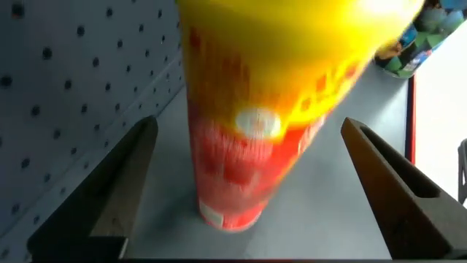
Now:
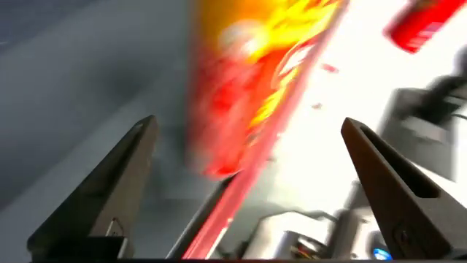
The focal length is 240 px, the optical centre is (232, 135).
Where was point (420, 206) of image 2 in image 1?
on the gripper
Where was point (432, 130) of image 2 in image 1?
out of view
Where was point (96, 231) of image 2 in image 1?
on the gripper
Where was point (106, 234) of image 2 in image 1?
on the gripper
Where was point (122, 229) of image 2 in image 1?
on the gripper
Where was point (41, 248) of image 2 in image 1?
on the gripper
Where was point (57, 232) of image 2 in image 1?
on the gripper
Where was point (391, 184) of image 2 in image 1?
on the gripper
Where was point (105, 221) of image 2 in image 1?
on the gripper
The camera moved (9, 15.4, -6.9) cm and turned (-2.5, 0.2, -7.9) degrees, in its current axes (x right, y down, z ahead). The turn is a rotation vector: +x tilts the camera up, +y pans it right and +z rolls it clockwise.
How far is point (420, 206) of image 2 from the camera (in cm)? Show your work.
Match in image 1: it moves with the camera, so can't triangulate
Estimated depth ≈ 7.2 cm
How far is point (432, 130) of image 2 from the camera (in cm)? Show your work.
Match in image 1: out of view, so can't triangulate
Estimated depth ≈ 41.7 cm
